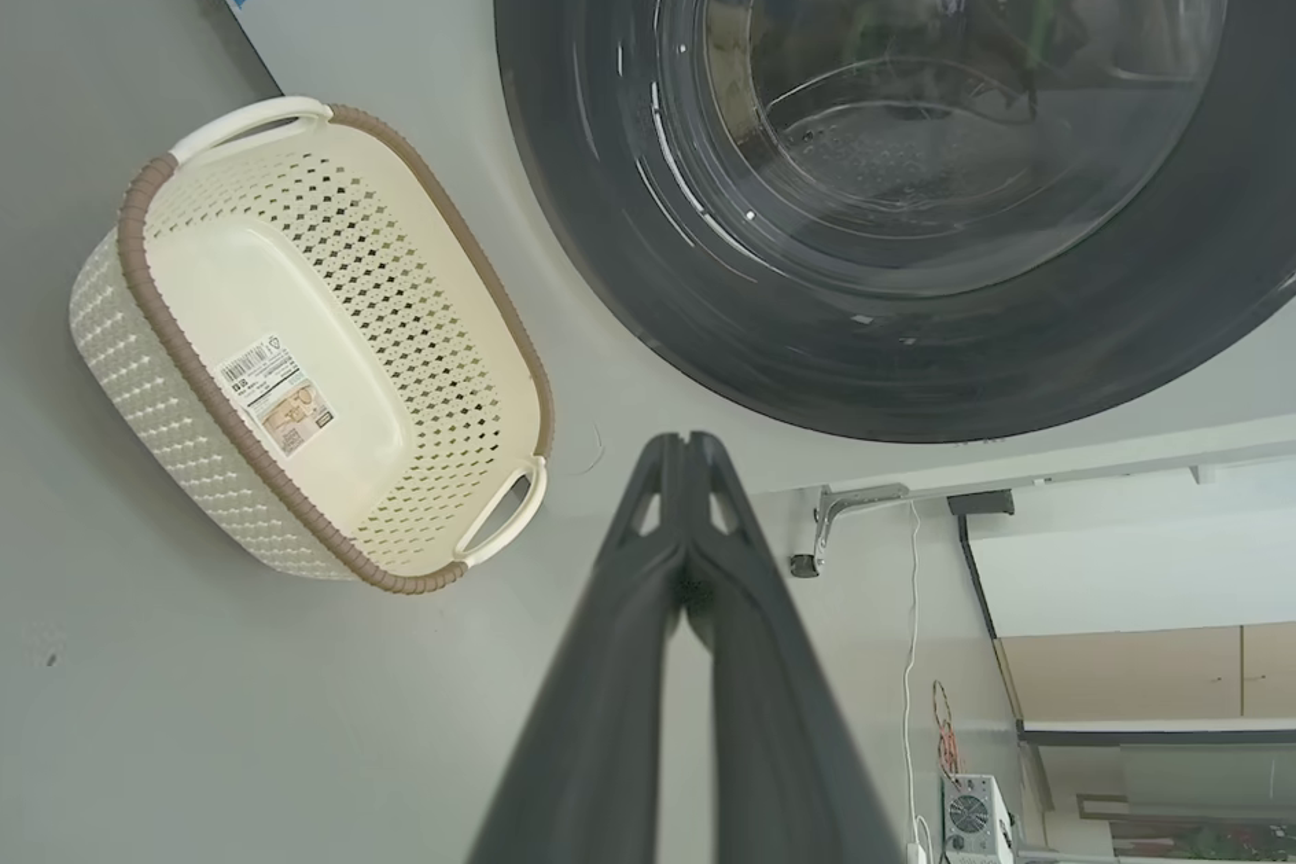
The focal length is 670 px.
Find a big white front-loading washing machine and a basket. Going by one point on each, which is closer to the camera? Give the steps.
Big white front-loading washing machine: pixel (958, 168), depth: about 41.9 cm
Basket: pixel (299, 333), depth: about 50.9 cm
Compare the depths: 41.9 < 50.9
Answer: big white front-loading washing machine
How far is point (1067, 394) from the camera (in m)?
0.405
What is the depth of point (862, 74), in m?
0.416
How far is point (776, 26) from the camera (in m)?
0.415
